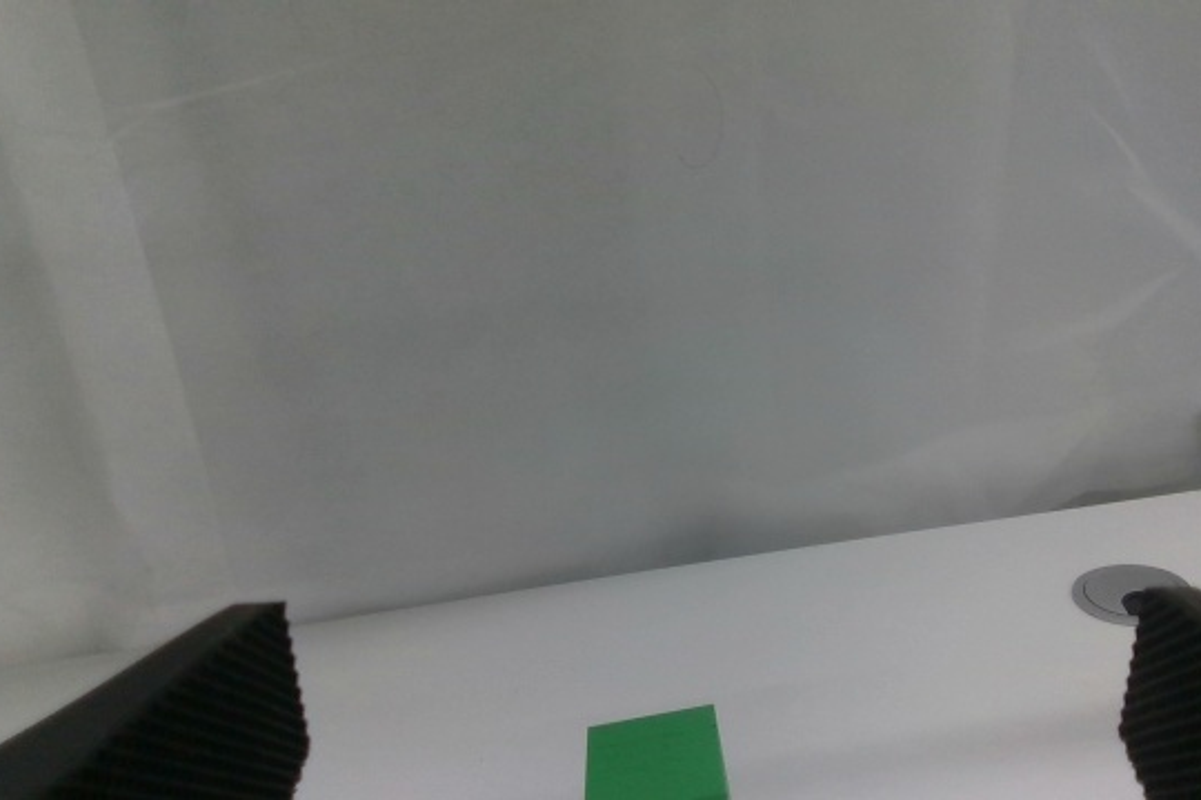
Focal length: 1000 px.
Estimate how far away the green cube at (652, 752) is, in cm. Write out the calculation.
Physical span ~ 5.2 cm
Endpoints: (586, 752), (721, 752)
Span in the image = 721 - 586 = 135 px
Depth = focal length * physical span / span in the image = 1000 * 5.2 / 135 = 38.5 cm
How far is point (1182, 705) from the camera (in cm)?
10.7
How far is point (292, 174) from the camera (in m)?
0.53
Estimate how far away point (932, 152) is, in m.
0.56
